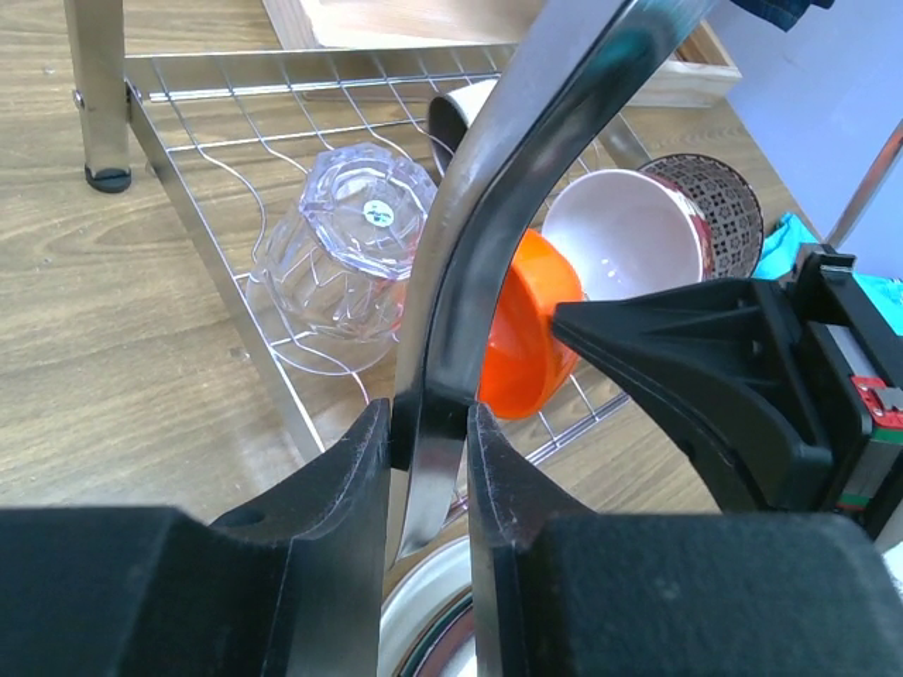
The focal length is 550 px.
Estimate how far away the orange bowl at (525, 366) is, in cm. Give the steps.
True span ≈ 9.2 cm
Edge pixels: (517, 418), (554, 250)
Span in the image = sqrt((554 - 517)^2 + (418 - 250)^2) = 172 px
Distance = focal length * true span / span in the image = 550 * 9.2 / 172 = 29.4 cm
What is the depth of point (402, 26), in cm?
50.1
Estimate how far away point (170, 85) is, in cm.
34.0
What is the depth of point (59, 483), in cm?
25.7
